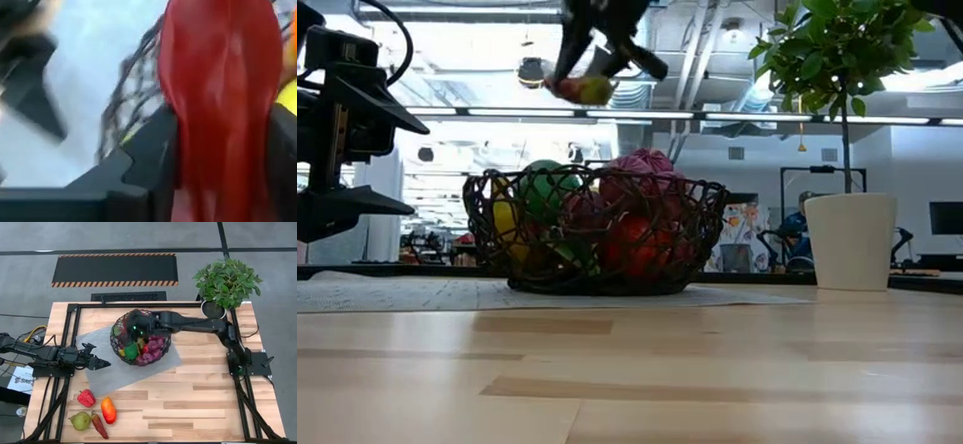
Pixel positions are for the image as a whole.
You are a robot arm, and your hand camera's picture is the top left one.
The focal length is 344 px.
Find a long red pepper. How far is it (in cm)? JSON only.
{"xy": [219, 49], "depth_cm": 9.4}
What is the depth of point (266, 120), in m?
0.095
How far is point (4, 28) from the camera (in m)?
0.285
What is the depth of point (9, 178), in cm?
36.5
